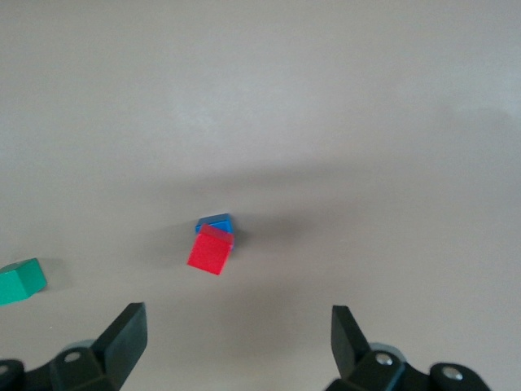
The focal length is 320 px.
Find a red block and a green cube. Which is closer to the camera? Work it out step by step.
Red block: pixel (214, 242), depth ≈ 42.6 cm
Green cube: pixel (22, 278), depth ≈ 47.4 cm
Comparison: 42.6 < 47.4
Closer: red block
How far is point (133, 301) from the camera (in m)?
0.535
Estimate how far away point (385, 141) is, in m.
0.514
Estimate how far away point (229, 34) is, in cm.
47.1
